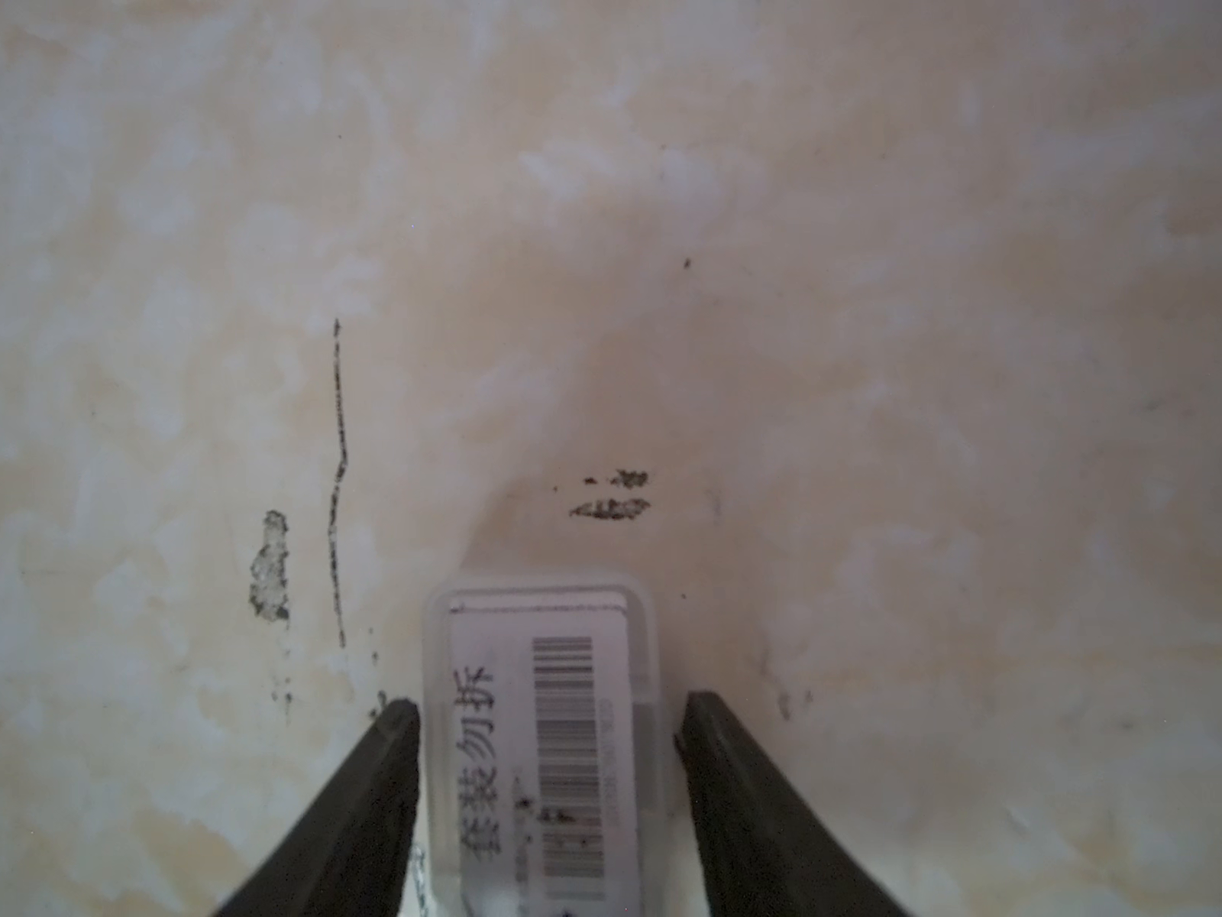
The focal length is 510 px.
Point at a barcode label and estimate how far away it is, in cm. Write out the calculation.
Position in the image: (539, 660)
Endpoints: (454, 761), (632, 753)
Span in the image = √((632 − 454)² + (761 − 753)²) = 178 px
True span ≈ 3.1 cm
Depth = focal length × true span ÷ span in the image = 510 × 3.1 ÷ 178 = 8.9 cm
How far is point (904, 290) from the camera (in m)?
0.100
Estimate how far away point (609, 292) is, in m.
0.108
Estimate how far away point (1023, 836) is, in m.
0.089
